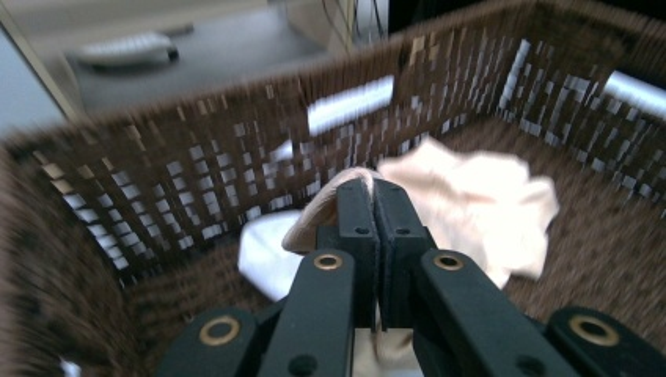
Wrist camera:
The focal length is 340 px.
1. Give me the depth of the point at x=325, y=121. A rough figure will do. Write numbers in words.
two hundred thirty-six millimetres
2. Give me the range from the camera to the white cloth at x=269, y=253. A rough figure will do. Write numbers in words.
two hundred fourteen millimetres
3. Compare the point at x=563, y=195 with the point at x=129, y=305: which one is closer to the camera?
the point at x=129, y=305
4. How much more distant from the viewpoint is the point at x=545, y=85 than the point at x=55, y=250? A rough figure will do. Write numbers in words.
one hundred sixty-five millimetres
